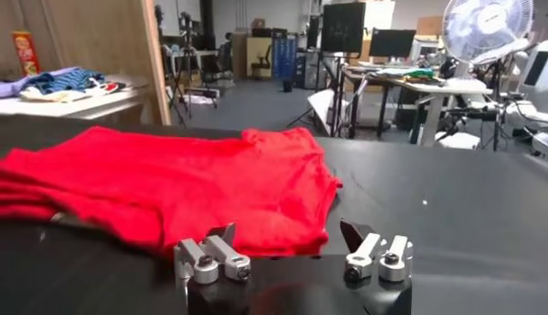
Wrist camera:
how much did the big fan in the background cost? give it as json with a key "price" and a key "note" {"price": null, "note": "can't tell the price from a photo"}
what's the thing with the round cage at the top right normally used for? it's a fan, used to blow air around and keep people cool.
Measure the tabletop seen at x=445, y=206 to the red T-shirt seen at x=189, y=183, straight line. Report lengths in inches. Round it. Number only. 13
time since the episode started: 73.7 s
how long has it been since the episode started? 73.7 seconds
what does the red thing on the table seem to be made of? it looks like it's made of soft fabric.
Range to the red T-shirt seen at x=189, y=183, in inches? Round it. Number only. 15
